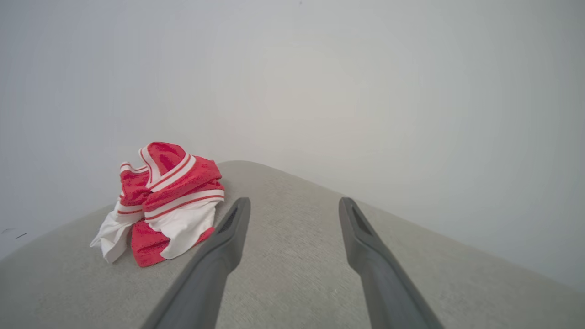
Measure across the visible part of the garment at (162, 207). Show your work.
Actual size: about 16.4 cm
Endpoints: (140, 266), (185, 150)
Size in the image = sqrt((185 - 140)^2 + (266 - 150)^2) = 124 px
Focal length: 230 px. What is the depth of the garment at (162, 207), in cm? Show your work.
Depth = focal length * actual size / size in the image = 230 * 16.4 / 124 = 30.4 cm
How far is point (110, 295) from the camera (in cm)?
24.5
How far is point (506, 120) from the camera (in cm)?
34.7
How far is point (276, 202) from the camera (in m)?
0.396
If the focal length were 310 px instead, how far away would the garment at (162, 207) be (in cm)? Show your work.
Depth = focal length * actual size / size in the image = 310 * 16.4 / 124 = 41.0 cm
